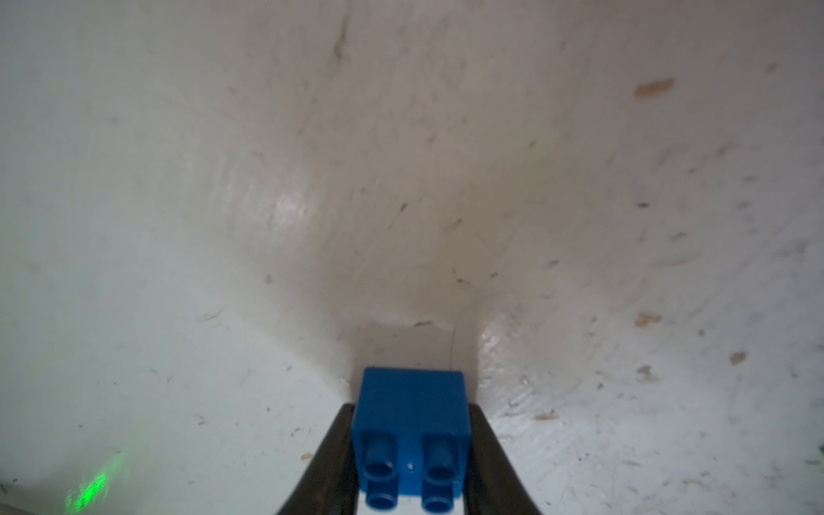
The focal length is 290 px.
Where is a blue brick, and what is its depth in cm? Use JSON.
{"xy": [410, 424], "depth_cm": 7.5}
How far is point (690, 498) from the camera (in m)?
0.114
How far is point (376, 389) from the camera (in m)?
0.084
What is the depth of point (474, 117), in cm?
5.8
